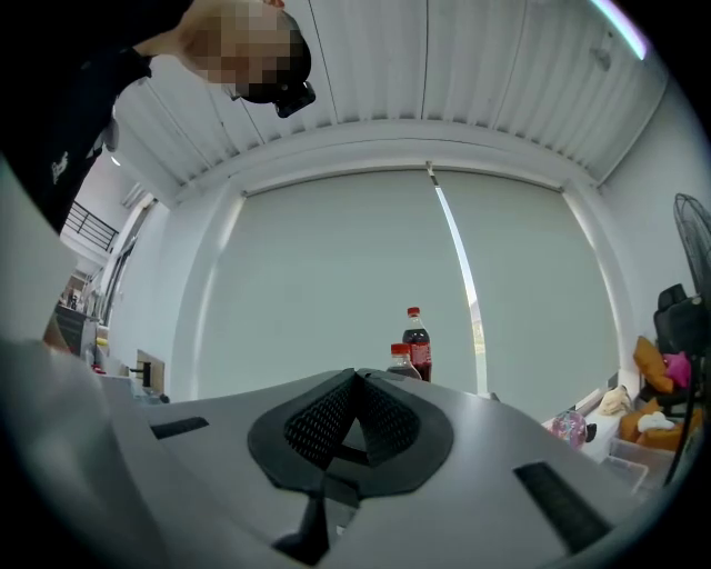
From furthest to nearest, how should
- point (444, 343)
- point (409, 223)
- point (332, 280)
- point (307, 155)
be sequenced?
point (307, 155), point (409, 223), point (332, 280), point (444, 343)

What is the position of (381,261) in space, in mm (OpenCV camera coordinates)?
(134, -142, 918)

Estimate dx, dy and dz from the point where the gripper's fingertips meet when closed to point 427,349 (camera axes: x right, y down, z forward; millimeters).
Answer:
(152, 77, 215)

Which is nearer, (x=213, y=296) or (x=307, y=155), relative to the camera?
(x=213, y=296)

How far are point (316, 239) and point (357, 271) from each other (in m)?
0.358

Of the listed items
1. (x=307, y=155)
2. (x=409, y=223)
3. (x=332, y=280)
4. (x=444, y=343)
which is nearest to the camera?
(x=444, y=343)

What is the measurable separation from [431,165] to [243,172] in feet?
5.402

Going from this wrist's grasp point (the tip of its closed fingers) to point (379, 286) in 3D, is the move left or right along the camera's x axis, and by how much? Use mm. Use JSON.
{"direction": "right", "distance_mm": 122}

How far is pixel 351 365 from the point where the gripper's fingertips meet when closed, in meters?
0.725

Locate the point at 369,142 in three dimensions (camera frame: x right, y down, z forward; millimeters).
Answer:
(93, -1127, 1066)

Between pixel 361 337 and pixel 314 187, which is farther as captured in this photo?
pixel 314 187

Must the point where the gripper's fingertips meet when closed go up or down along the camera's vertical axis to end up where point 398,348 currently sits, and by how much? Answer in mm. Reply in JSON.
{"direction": "down", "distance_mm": 42}

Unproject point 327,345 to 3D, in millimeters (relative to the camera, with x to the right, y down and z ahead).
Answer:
(-150, 288, 798)

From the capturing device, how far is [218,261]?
1.080 m

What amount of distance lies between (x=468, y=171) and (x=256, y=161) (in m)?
1.863

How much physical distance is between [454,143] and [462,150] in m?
0.087

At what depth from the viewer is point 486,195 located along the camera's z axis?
1024 mm

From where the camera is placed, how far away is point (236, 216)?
4.068 feet

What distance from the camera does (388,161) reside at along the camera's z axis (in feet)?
3.772

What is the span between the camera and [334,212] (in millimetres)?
1087

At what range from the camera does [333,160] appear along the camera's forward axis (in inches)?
45.68

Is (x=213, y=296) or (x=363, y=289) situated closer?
(x=363, y=289)

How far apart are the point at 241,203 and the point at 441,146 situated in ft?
5.979

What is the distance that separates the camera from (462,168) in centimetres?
110.8

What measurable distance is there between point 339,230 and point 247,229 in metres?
0.782

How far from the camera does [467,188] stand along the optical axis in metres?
1.060

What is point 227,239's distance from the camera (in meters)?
1.157
